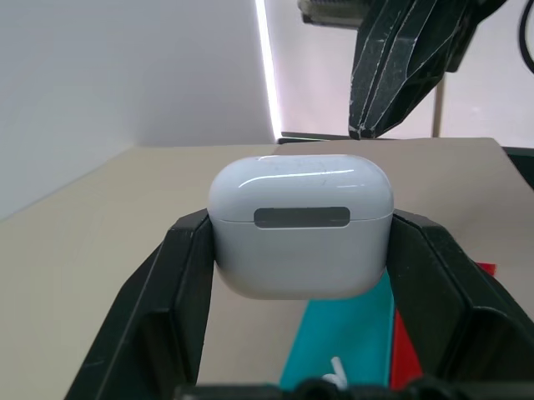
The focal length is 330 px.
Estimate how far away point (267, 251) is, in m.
0.09
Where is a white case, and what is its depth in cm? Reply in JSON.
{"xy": [300, 222], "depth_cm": 8.6}
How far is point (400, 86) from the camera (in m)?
0.09
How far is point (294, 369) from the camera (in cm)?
24.2
